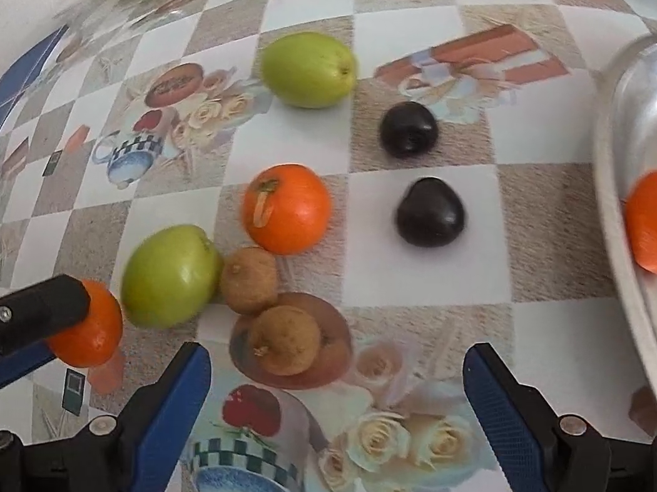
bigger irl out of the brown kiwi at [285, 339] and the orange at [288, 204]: the orange
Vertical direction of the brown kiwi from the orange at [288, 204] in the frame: down
